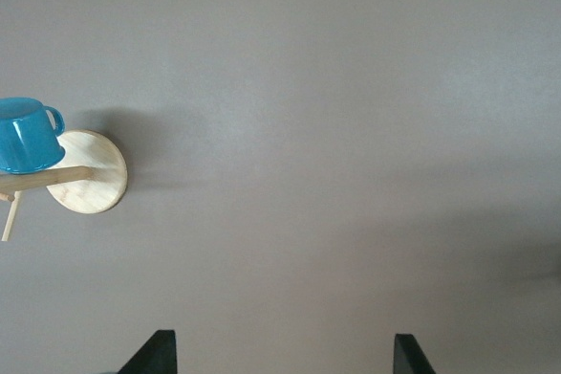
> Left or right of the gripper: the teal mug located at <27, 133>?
left
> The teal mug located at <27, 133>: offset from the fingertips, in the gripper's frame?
left 32.1 cm / up 13.3 cm / forward 27.9 cm
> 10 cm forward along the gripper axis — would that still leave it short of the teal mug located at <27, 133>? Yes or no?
yes
